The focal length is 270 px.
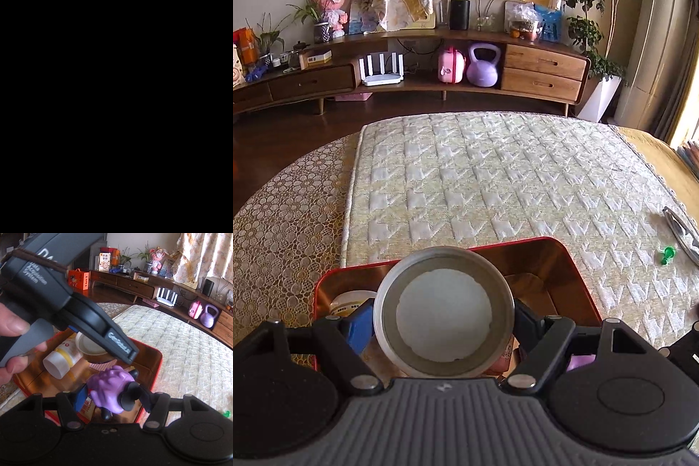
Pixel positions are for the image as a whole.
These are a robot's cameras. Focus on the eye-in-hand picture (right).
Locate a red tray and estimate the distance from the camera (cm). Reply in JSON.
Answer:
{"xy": [558, 265], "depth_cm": 20.4}

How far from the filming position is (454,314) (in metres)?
0.14

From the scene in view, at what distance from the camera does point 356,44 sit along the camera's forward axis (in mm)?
1198

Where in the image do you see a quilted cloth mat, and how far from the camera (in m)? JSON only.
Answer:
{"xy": [482, 179], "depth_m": 0.334}

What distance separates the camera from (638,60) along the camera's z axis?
1.21 metres

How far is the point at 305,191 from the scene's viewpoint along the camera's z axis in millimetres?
302

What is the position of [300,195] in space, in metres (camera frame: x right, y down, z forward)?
(-0.212, -0.050, 0.297)

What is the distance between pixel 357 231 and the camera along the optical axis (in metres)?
0.26

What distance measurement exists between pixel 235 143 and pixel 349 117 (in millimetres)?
846

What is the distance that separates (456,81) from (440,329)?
153.7 centimetres

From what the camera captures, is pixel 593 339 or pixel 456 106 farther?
pixel 456 106

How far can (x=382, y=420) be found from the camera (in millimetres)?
45

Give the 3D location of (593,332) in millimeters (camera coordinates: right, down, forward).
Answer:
(49, 37, 88)

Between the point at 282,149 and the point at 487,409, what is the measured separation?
1590 millimetres

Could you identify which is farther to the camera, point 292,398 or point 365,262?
point 365,262

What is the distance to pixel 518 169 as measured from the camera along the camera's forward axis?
0.36 metres

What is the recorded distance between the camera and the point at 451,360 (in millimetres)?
128

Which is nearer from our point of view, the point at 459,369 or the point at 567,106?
the point at 459,369

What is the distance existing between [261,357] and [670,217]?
46.6cm
